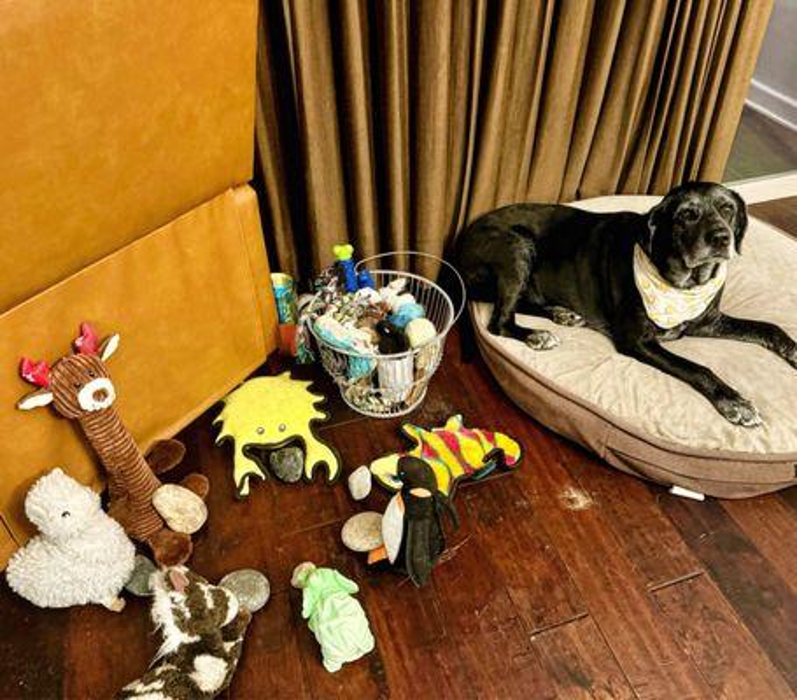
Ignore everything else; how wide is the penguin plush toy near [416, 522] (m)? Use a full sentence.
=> A gripper closing on the penguin plush toy near [416, 522] needs an opening of about 0.11 metres.
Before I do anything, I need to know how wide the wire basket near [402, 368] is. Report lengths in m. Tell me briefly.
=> Width-wise, the wire basket near [402, 368] comes in at 0.26 metres.
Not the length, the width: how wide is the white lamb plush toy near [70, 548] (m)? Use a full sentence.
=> The breadth of the white lamb plush toy near [70, 548] is about 0.19 metres.
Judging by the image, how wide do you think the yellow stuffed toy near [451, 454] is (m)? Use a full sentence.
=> From the image, the width of the yellow stuffed toy near [451, 454] is estimated at 0.13 metres.
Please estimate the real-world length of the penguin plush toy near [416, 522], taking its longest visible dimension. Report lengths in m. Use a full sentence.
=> The actual length of the penguin plush toy near [416, 522] is close to 0.20 metres.
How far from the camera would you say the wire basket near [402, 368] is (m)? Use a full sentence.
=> Relative to the camera, the wire basket near [402, 368] sits at a depth of 1.83 metres.
